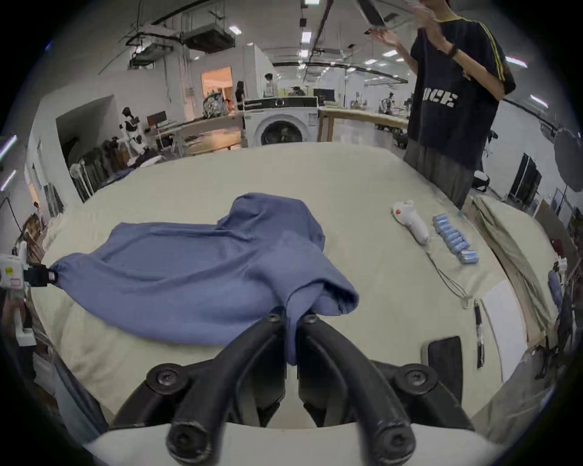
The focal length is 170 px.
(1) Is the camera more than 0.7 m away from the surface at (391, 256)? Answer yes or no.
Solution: No
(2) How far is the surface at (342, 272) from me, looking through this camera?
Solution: 0.279 m
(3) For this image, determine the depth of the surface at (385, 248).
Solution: 0.310 m
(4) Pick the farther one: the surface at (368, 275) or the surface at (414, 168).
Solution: The surface at (414, 168)
